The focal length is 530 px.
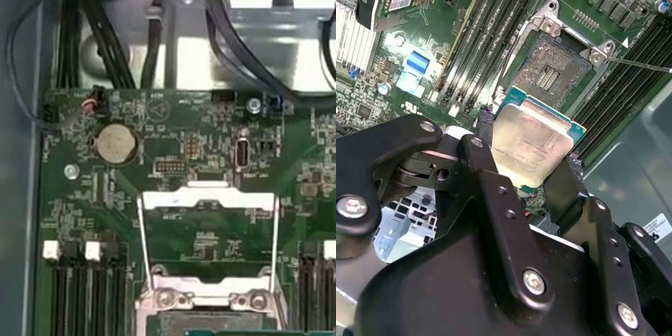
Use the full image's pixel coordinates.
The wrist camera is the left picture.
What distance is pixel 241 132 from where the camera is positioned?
26.1cm

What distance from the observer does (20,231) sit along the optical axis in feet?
0.867

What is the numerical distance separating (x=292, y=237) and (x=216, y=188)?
63 mm

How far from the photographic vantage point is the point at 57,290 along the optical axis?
0.884ft

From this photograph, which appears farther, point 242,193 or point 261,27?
point 261,27

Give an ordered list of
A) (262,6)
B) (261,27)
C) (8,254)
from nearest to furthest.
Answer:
(262,6) < (8,254) < (261,27)

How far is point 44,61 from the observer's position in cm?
28.9

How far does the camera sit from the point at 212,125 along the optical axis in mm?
274

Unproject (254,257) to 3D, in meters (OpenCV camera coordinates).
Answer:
(0.044, 0.045, 0.263)

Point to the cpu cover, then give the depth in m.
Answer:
(207, 232), 0.267 m

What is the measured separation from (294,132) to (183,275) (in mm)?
93

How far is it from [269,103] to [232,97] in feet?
0.065

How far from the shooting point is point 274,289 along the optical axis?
0.845 feet

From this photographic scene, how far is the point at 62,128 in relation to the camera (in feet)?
0.932

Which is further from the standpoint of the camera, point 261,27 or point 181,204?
point 261,27

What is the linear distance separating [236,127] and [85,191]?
0.085 metres

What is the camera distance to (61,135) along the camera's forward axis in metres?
0.284

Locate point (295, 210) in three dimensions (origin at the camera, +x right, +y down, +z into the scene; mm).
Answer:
(65, 22, 263)
